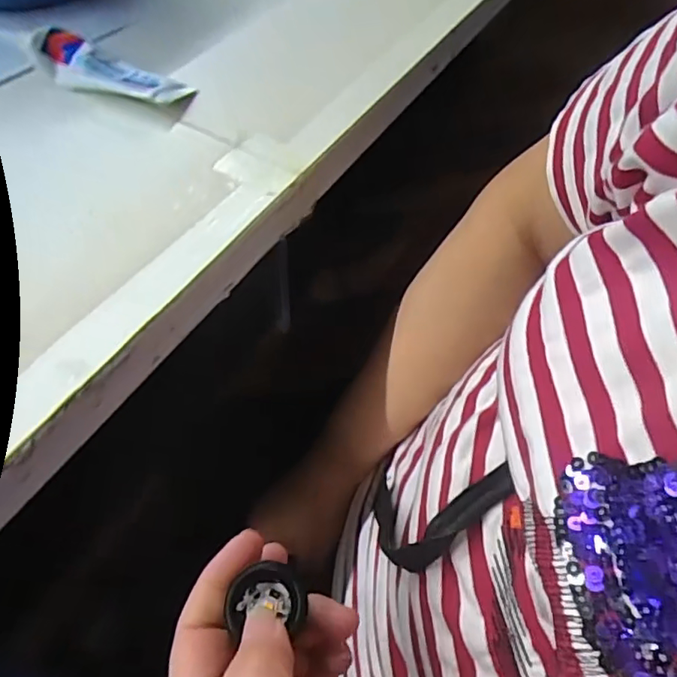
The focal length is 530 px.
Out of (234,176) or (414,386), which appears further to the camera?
(414,386)

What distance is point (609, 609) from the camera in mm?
153

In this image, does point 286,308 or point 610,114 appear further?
point 286,308

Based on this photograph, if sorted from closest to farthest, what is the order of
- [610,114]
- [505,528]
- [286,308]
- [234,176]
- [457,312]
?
[505,528] < [610,114] < [234,176] < [457,312] < [286,308]

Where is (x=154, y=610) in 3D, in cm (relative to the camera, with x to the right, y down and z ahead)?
(-27.8, 41.3, 80.8)

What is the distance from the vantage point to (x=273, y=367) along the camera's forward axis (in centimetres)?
111.4

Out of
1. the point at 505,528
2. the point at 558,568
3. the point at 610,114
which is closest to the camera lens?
the point at 558,568

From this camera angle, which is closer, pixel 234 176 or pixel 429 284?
pixel 234 176

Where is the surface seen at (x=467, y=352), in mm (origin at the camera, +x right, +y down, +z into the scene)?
(84, 9, 346)

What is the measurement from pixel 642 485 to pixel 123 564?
842mm

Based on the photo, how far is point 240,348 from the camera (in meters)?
1.097

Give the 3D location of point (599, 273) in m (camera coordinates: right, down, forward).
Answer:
(0.095, -0.024, 0.194)

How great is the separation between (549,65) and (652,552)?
1125mm

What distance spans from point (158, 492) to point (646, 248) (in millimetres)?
869

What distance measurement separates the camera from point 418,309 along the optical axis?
352mm

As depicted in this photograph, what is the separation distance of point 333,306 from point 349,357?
11.6 cm

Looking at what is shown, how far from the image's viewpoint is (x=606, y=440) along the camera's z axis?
0.560 feet

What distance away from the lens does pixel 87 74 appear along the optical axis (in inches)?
13.75

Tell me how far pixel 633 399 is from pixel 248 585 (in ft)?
0.468

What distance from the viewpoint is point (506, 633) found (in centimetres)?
20.6

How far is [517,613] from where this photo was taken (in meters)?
0.205

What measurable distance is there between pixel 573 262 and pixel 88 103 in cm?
31.4

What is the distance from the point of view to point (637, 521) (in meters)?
0.158
